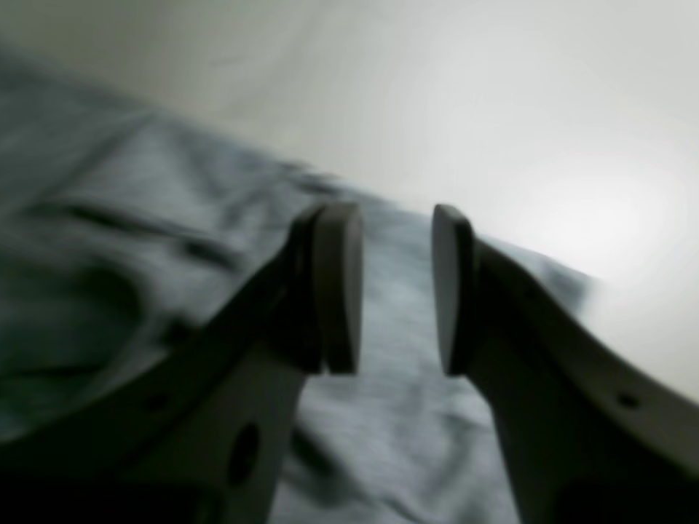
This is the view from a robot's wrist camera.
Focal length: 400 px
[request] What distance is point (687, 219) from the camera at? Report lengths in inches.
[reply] Looks like 11.9 inches.
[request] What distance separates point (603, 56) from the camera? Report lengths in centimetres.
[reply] 31.1 centimetres from the camera.
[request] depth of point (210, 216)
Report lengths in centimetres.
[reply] I'd estimate 25.1 centimetres.
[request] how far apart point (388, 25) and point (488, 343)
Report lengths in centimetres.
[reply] ~27.7 centimetres
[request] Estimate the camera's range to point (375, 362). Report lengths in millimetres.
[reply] I'd estimate 236 millimetres.
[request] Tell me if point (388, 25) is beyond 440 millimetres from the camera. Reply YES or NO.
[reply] NO
